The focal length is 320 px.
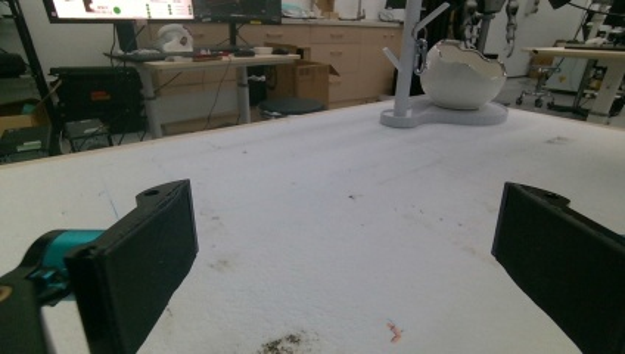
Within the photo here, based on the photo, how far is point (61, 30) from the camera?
184.7 cm

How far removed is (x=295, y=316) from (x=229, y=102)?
2.035m

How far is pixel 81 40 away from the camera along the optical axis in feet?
6.283

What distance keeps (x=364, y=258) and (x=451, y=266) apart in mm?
57

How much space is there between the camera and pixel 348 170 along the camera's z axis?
1.189 ft

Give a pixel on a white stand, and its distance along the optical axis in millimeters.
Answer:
(442, 111), 538 millimeters

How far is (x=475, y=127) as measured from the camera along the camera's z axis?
21.24 inches

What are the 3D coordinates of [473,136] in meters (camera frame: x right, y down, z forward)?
(0.256, -0.065, 0.506)

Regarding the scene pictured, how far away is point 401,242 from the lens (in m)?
0.232

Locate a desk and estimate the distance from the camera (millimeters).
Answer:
(198, 65), 1369 millimeters

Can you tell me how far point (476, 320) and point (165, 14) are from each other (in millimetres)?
1656

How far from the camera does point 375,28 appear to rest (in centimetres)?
274.9

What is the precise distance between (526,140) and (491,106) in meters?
0.114

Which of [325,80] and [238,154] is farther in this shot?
[325,80]

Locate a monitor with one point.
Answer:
(117, 8)

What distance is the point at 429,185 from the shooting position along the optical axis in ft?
1.093

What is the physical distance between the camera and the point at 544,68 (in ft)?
9.686

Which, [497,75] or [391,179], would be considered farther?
[497,75]

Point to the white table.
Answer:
(332, 183)

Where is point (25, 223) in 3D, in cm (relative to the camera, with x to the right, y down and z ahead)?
(-21.3, 3.4, 23.6)

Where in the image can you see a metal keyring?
(420,52)

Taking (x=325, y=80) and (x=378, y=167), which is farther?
(x=325, y=80)

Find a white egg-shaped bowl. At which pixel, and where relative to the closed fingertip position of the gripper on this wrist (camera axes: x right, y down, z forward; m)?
(463, 73), offset (0.226, -0.170, 0.384)
